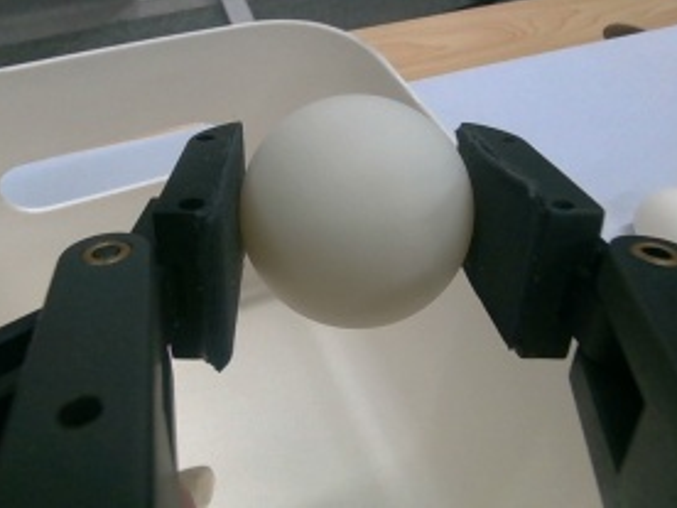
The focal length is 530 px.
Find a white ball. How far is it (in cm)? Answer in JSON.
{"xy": [356, 209], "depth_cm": 9.7}
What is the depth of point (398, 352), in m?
0.239
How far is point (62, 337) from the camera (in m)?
0.061
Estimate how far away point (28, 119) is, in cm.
17.0
